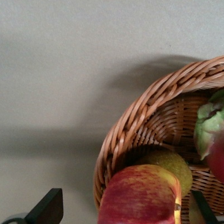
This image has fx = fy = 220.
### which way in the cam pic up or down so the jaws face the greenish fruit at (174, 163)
In the picture, up.

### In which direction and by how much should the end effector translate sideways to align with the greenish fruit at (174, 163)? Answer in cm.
For the greenish fruit at (174, 163): 4.4 cm right.

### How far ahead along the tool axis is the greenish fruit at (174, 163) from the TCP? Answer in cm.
4.7 cm.

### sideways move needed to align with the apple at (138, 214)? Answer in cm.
Maybe 0.9 cm right.

